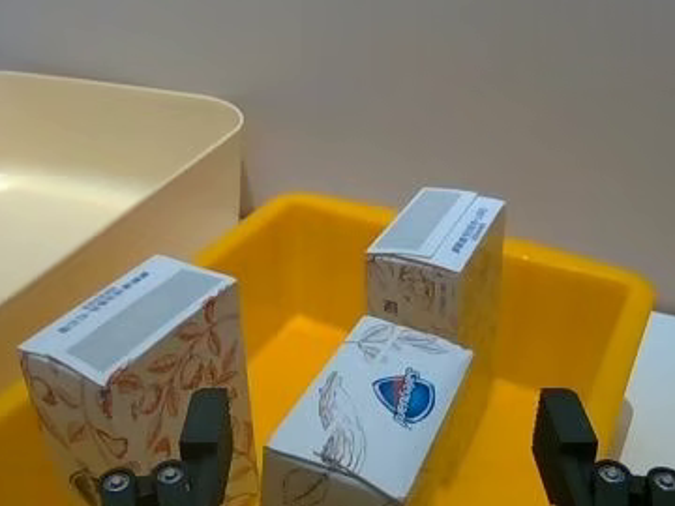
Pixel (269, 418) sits 32.5 cm from the camera.
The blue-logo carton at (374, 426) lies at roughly 17.7 cm from the camera.
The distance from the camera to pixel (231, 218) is 44.3 cm.
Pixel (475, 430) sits 31.3 cm from the camera.
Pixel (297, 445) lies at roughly 17.1 cm from the camera.
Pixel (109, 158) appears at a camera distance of 51.2 cm.
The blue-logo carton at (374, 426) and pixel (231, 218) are 28.2 cm apart.
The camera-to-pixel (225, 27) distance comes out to 44.4 cm.
